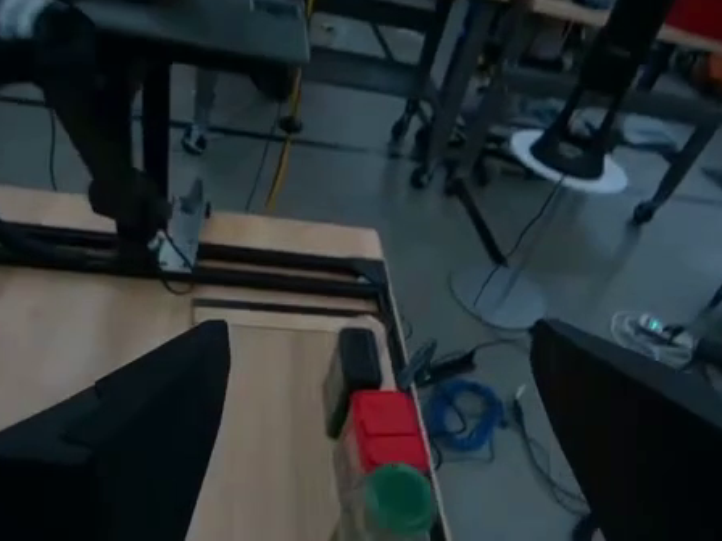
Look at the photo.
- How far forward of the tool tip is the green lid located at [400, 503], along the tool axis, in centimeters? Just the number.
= 14.3
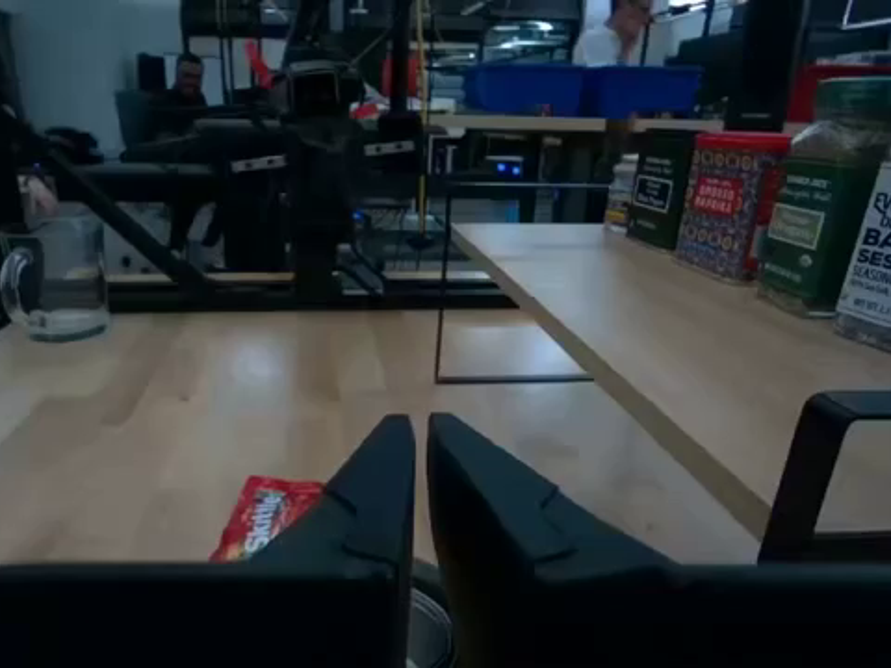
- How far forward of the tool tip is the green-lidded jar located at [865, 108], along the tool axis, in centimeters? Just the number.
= 18.3
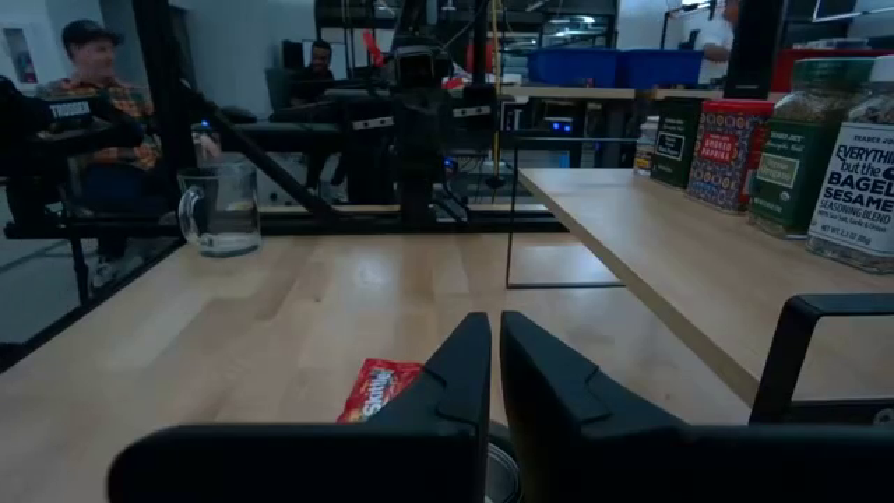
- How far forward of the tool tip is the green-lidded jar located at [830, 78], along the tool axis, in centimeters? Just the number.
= 18.4
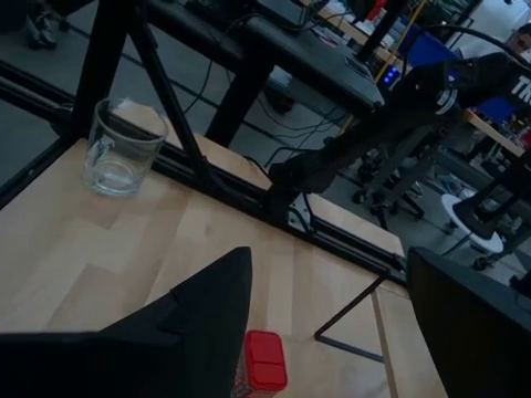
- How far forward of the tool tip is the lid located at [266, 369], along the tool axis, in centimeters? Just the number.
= 20.5
